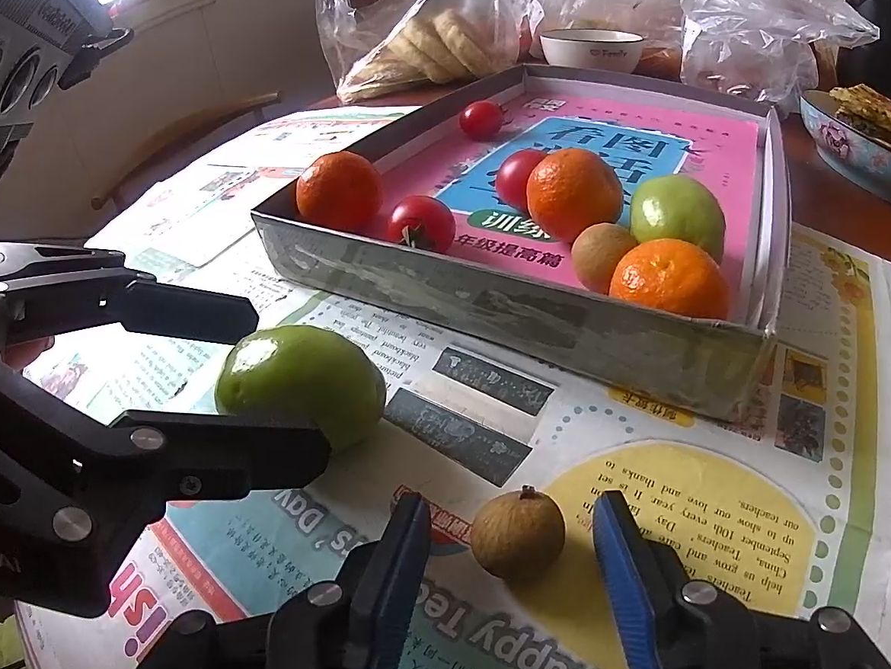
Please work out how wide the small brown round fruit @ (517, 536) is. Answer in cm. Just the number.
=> 2.2
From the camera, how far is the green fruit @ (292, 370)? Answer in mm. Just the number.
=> 118
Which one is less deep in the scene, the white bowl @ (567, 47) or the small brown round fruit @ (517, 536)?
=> small brown round fruit
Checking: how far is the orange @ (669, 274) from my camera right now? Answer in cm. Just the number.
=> 12.9
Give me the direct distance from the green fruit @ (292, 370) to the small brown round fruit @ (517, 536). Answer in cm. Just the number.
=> 7.4
